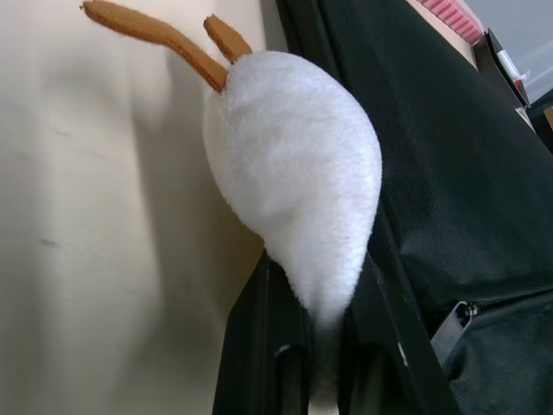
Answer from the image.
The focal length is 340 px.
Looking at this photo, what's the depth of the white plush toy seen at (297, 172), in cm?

6.5 cm

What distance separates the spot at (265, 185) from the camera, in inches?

2.6 in

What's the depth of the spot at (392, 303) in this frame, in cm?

6.2 cm

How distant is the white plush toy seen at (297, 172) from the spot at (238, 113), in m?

0.019 m

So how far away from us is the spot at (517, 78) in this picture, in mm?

542 mm

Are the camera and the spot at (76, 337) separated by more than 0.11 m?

No

